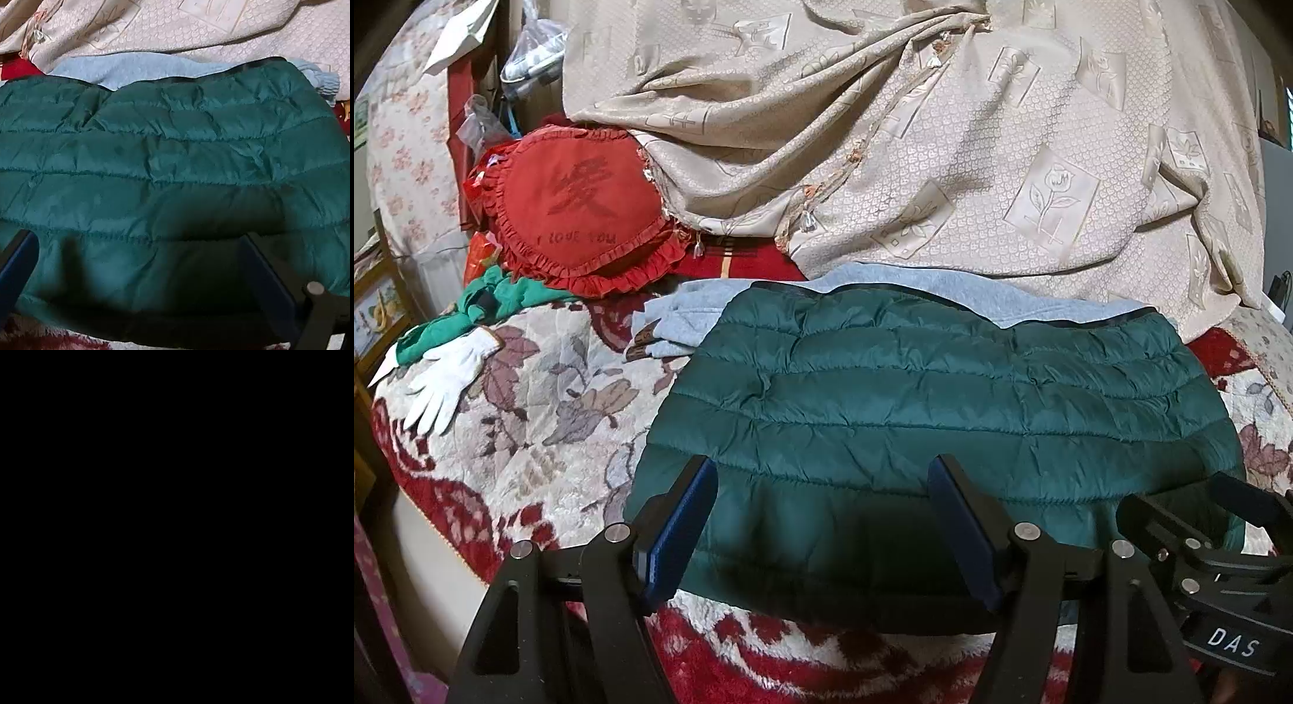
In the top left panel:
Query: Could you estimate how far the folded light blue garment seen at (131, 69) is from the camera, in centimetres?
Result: 41.5
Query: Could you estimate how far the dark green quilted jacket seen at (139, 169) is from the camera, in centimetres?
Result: 17.0
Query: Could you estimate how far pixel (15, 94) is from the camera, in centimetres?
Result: 22.3
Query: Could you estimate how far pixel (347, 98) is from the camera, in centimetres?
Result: 41.1
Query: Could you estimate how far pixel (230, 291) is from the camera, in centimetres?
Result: 12.9
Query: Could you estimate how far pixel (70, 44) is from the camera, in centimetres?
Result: 43.0
